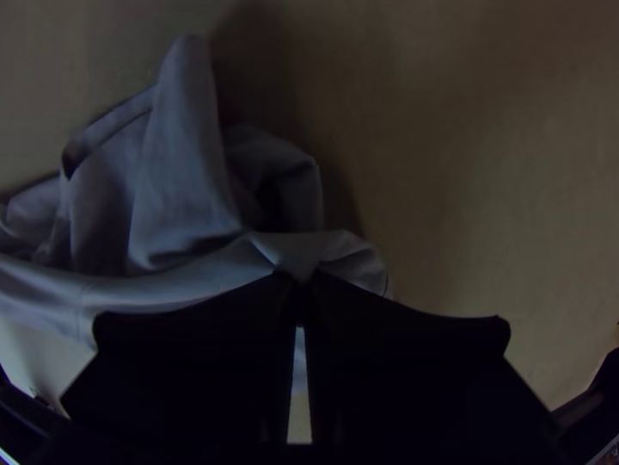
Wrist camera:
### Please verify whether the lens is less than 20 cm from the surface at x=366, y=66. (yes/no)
yes

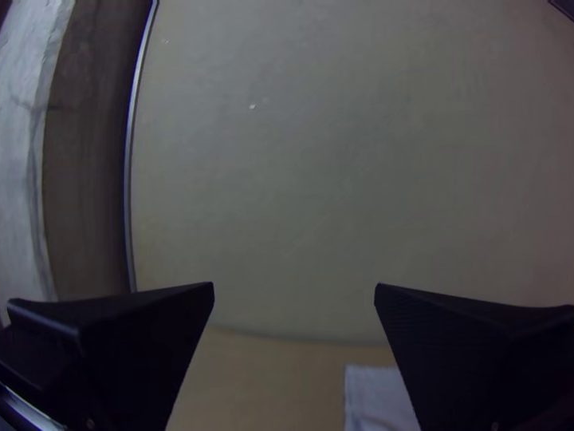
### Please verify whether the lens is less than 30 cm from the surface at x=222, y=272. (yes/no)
no

